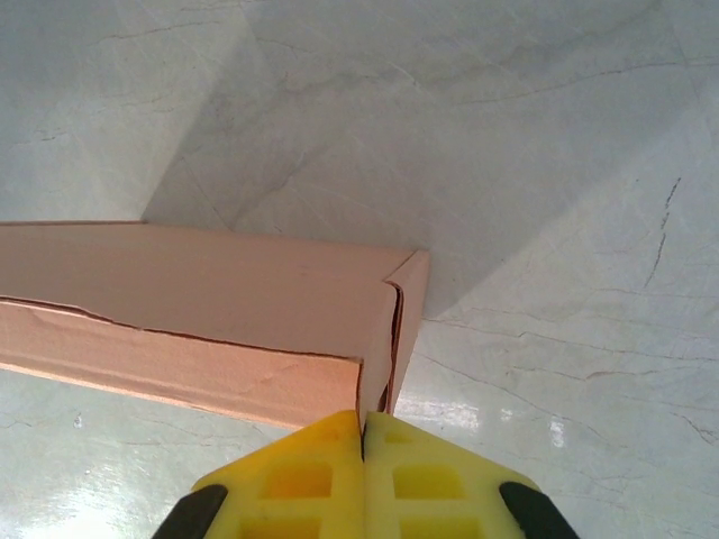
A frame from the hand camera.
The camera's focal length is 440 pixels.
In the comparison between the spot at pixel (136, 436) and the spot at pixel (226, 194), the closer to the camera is the spot at pixel (226, 194).
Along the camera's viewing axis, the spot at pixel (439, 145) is 19.1 cm out.
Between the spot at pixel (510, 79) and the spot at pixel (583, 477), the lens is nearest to the spot at pixel (510, 79).
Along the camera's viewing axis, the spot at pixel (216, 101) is 20.9 cm out.
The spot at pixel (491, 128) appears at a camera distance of 18.5 cm.
